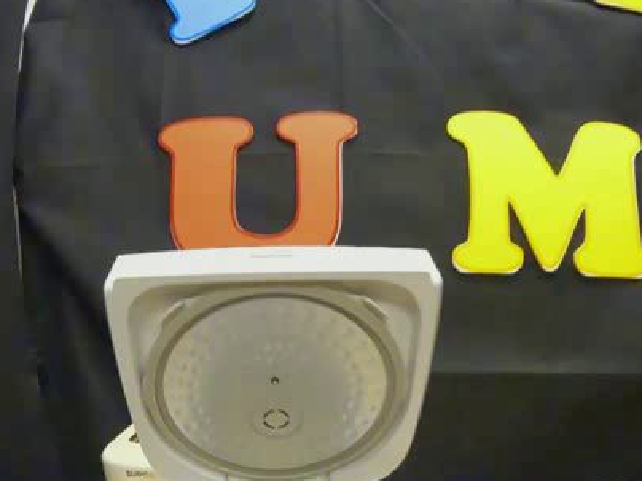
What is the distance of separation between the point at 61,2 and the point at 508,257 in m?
0.998

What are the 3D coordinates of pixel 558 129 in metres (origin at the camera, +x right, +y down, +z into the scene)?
(0.389, -0.225, 0.765)

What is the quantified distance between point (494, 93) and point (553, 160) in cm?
15.5

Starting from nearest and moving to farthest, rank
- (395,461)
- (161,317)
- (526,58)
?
(161,317)
(395,461)
(526,58)

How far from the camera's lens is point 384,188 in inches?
30.65

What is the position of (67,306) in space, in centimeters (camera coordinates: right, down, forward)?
(-42.6, 11.1, 77.5)

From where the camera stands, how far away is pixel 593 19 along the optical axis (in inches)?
30.17

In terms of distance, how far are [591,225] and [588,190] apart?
6.5cm

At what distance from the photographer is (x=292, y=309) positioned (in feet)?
1.114

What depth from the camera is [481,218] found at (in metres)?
0.763

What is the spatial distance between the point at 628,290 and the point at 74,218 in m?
0.918

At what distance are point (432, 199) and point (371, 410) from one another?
0.485 meters

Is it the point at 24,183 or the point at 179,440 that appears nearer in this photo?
the point at 179,440

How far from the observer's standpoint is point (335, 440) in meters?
0.362

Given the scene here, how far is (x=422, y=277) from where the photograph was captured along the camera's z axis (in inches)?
13.25

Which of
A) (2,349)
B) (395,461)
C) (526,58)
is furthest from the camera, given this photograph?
(526,58)

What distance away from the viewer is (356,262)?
336 millimetres

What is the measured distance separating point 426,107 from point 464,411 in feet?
1.796

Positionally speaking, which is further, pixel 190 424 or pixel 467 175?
pixel 467 175

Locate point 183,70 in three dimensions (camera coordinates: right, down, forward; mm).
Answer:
(-225, -342, 815)

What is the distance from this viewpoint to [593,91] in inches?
30.01

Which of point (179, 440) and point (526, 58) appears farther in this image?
point (526, 58)

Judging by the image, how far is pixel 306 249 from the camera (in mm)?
362
